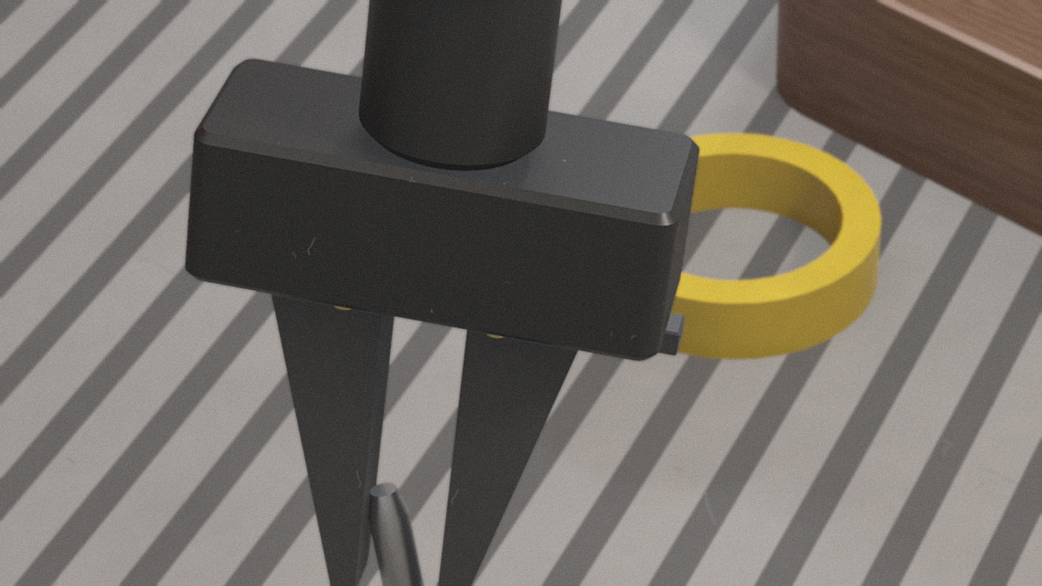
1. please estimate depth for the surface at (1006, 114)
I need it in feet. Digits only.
3.9
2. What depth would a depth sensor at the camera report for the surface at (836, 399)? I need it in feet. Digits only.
3.7
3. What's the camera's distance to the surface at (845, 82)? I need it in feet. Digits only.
4.1
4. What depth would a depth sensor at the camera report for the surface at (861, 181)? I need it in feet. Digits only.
3.9
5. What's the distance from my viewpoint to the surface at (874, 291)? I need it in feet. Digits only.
3.9
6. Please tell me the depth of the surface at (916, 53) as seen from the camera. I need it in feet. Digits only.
4.0
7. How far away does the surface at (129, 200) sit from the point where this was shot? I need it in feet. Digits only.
4.1
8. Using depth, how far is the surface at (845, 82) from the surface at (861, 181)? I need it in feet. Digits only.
0.2
